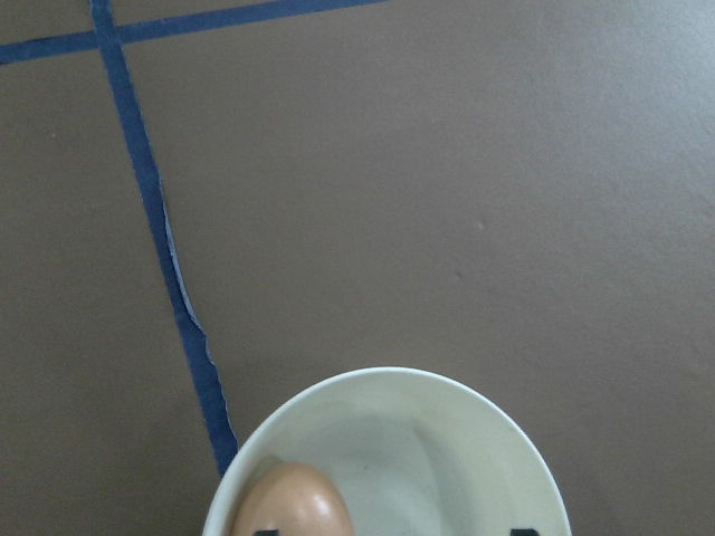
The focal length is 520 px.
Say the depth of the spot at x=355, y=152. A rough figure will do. Close to 0.25 meters.
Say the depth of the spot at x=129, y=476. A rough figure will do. Close to 0.20 meters.
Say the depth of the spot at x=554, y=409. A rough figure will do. Close to 0.23 meters.
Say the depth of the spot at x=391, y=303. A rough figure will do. Close to 0.23 meters.
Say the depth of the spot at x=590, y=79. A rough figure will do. Close to 0.28 meters.
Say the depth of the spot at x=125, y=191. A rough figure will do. Close to 0.22 meters.
